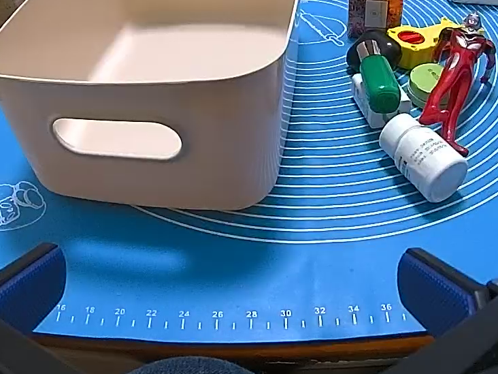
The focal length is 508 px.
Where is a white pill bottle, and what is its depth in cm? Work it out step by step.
Position in the image: (425, 154)
Edge pixels: (402, 175), (441, 137)
Apparent span = √((441 − 402)² + (175 − 137)²) = 54 px
True span ≈ 3.7 cm
Distance = focal length × true span / apparent span = 508 × 3.7 / 54 = 34.8 cm
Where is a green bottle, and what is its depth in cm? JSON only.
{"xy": [377, 79], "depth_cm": 37.0}
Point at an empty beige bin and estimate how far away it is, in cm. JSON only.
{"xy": [160, 65], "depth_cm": 48.4}
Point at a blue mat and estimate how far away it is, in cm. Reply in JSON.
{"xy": [302, 264], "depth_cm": 30.5}
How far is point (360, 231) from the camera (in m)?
0.321
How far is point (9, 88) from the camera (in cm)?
27.6
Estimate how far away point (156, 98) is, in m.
0.263
